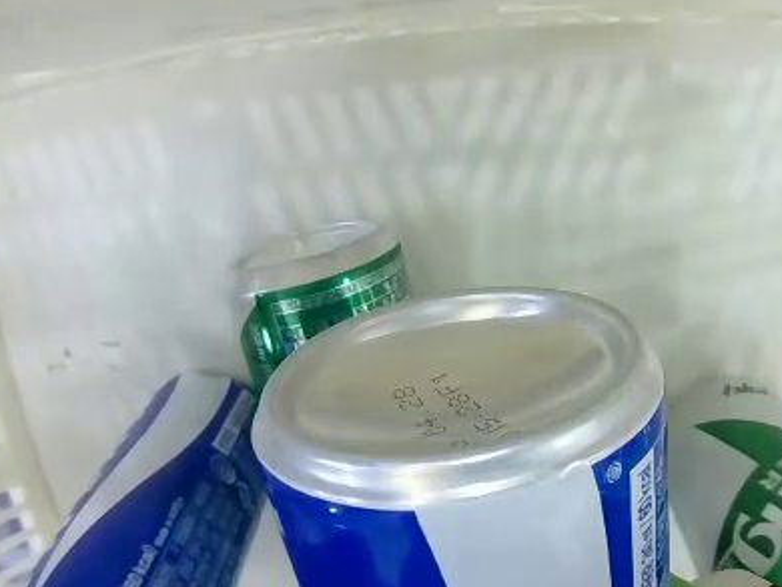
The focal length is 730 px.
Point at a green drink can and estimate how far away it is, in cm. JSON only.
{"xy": [305, 281], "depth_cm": 18.7}
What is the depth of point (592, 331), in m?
0.106
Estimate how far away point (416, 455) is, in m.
0.084
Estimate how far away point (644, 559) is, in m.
0.095
